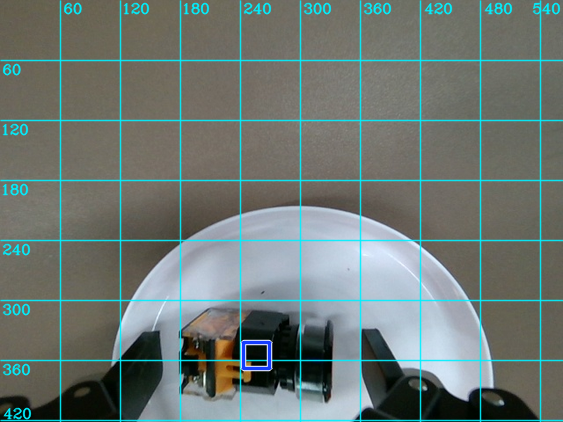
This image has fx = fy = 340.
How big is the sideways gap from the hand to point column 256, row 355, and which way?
Left 1 millimeter.
